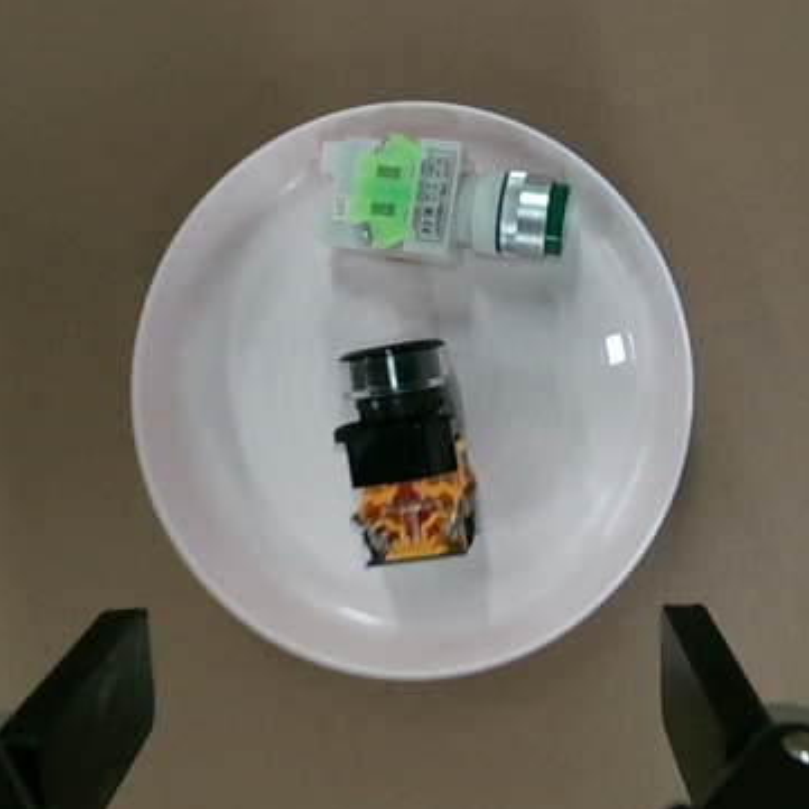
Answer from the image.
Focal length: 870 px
If the jaws kept going straight ahead, would they pass within 3.9 centimetres of the plate at pixel x=222, y=438? Reply YES or NO. -> NO
Tell me the gap between the fingertips and the switch at pixel x=404, y=462. Answer in centimetres. Use a full sentence. -> The switch at pixel x=404, y=462 sits 10.2 centimetres from the gripper's fingertips.
Is the gripper going to be short of the plate at pixel x=222, y=438 even after moving 6 centimetres in the direction it points? Reply YES or NO. -> YES
